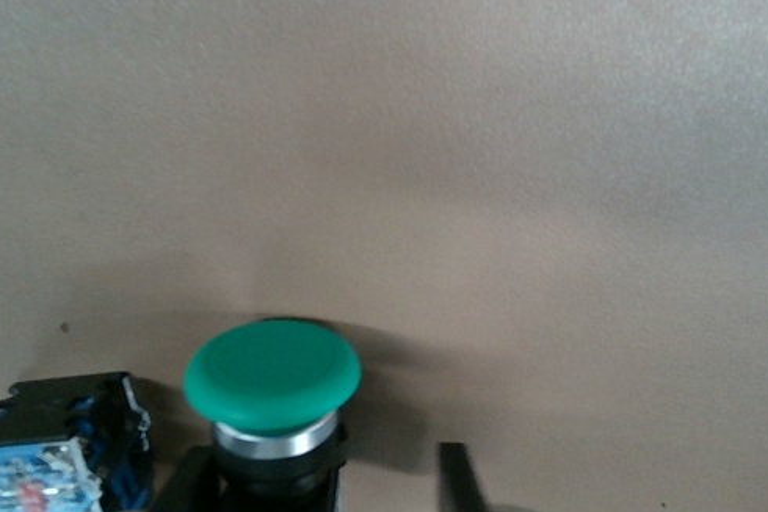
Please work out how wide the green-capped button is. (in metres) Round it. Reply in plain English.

About 0.04 meters, judging by the image.

